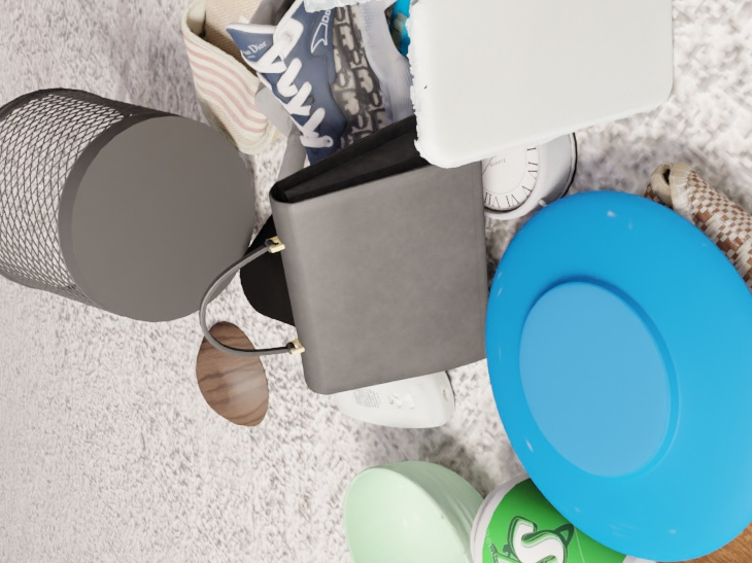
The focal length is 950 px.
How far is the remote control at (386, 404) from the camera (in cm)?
79.4
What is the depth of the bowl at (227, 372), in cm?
102.4
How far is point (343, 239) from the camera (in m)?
0.615
